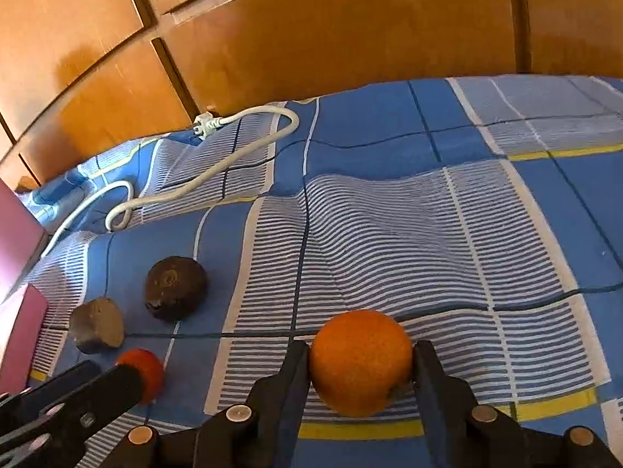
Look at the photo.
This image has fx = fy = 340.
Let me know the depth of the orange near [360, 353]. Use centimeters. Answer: 10.0 cm
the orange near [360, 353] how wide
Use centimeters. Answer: 3.3 cm
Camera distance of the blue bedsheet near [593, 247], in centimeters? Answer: 13.8 cm
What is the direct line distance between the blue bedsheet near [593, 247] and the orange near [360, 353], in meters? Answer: 0.127 m
